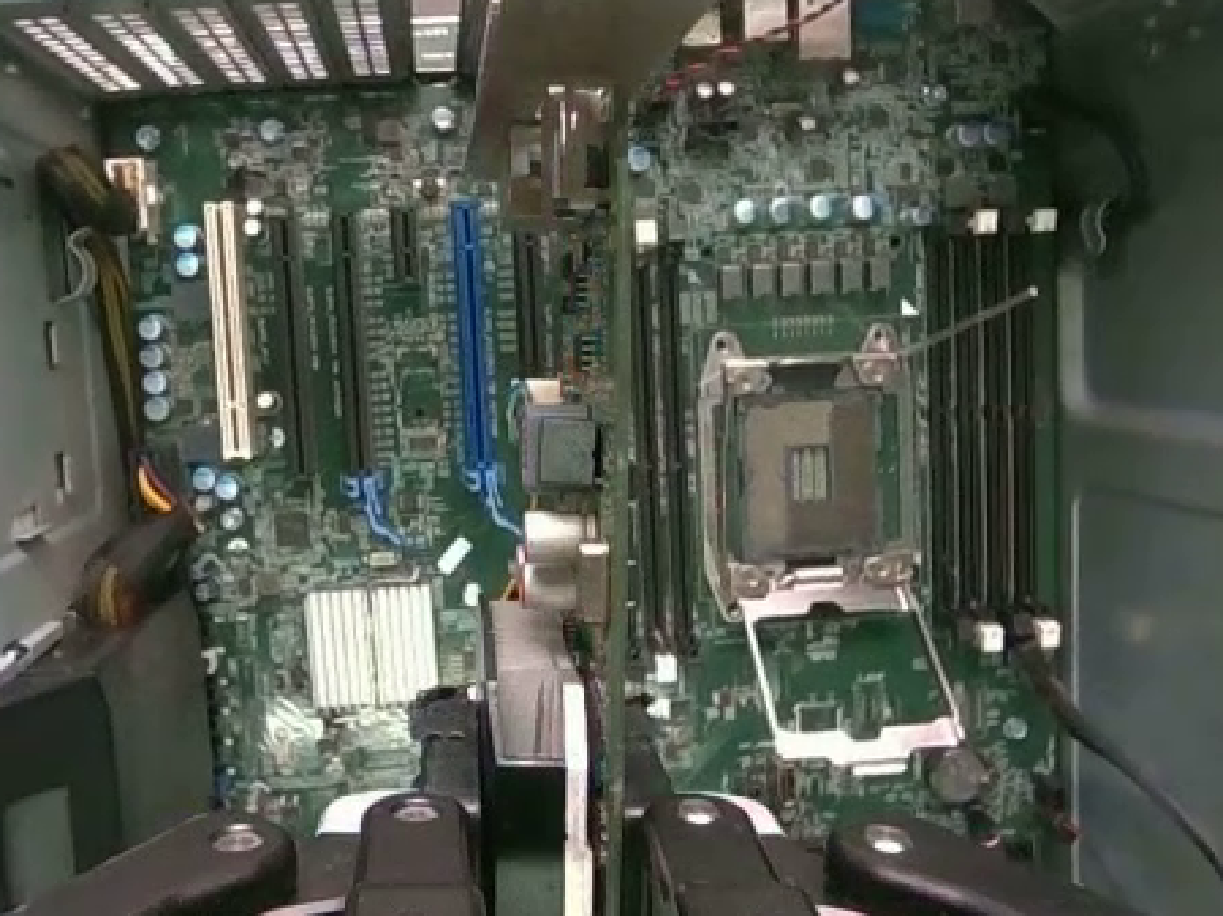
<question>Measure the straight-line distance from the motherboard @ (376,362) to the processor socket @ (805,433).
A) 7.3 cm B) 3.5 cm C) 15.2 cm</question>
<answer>C) 15.2 cm</answer>
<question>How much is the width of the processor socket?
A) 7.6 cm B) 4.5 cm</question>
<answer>A) 7.6 cm</answer>
